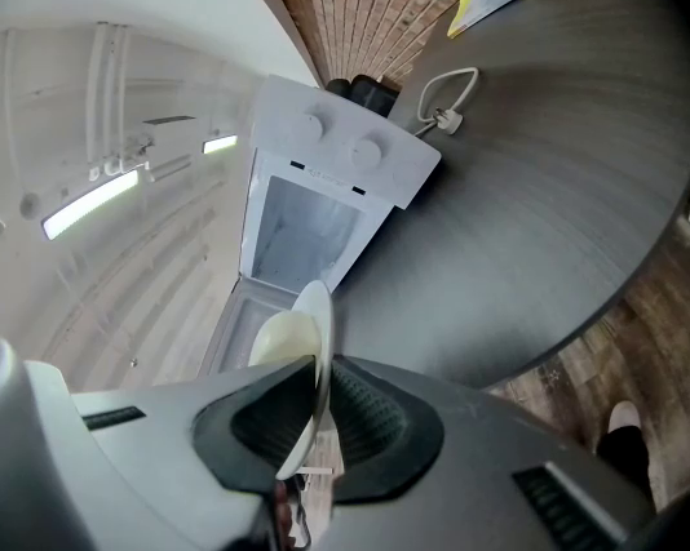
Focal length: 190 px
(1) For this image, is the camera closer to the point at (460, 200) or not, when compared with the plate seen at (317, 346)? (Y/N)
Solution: N
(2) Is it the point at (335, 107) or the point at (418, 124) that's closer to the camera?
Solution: the point at (335, 107)
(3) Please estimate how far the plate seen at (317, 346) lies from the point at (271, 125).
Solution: ~0.253 meters
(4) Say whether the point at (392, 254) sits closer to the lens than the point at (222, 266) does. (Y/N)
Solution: Y
